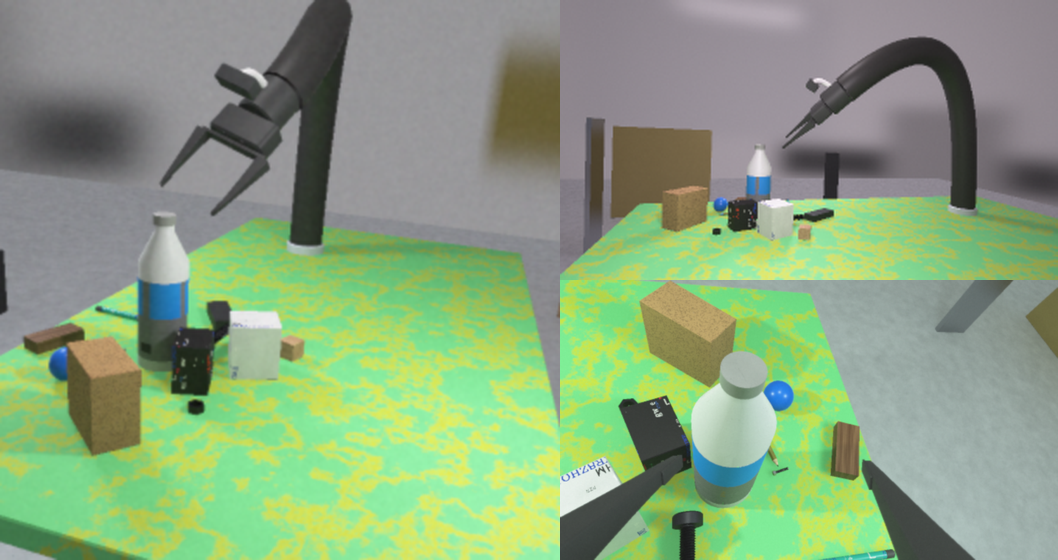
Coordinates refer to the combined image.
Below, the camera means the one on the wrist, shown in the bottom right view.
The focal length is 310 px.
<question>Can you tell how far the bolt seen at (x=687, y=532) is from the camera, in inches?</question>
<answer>12.3 inches</answer>
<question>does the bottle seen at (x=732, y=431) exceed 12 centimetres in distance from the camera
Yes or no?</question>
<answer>yes</answer>
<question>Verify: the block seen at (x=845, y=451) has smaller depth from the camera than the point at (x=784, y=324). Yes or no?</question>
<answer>yes</answer>
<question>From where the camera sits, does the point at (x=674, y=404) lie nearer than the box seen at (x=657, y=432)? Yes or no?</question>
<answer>no</answer>
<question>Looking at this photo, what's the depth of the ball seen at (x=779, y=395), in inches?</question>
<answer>16.1 inches</answer>
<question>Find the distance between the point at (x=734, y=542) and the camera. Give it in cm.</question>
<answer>34.1 centimetres</answer>
